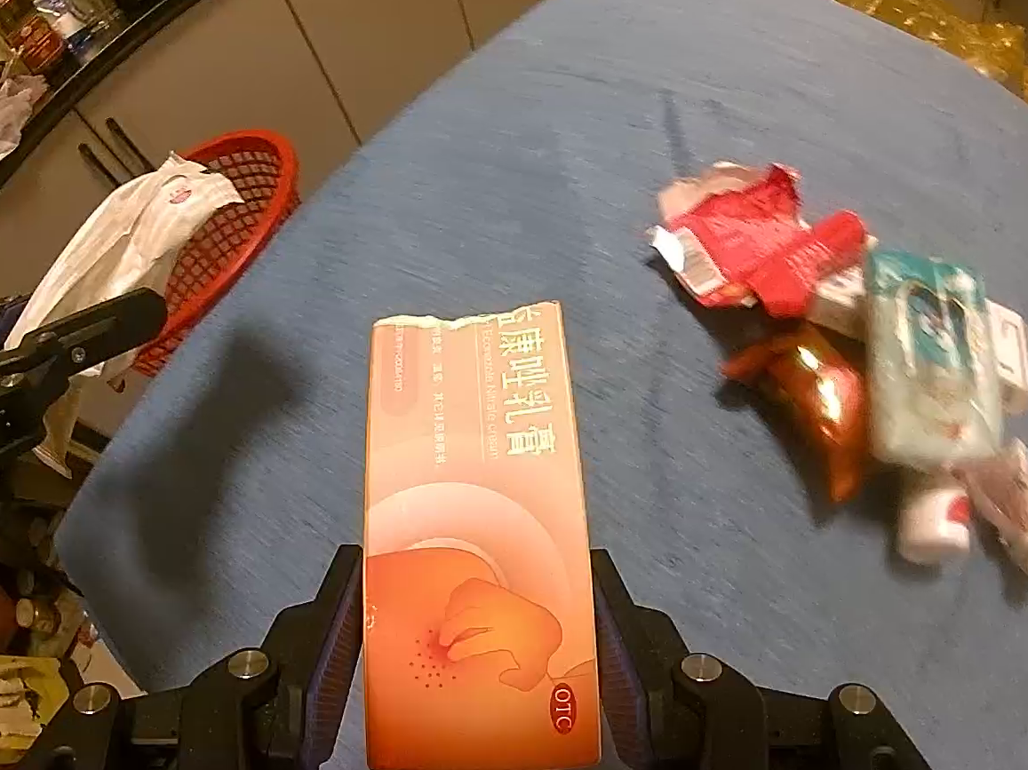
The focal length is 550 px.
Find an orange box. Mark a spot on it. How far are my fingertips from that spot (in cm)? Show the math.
Where the fingertips would meet: at (472, 568), depth ≈ 12.9 cm
Orange box: at (481, 645), depth ≈ 9.2 cm
Forward = object depth − fingertip depth = 9.2 − 12.9 = -3.7 cm
Right of the fingertips ≈ 0.1 cm
Down from the fingertips ≈ 0.4 cm
Straight-line distance = √(forward² + right² + down²) = √((-3.7)² + 0.1² + 0.4²) = 3.7 cm
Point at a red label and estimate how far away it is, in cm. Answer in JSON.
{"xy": [565, 701], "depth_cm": 8.7}
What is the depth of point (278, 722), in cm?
6.6
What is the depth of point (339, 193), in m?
0.285
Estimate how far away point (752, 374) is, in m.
0.178
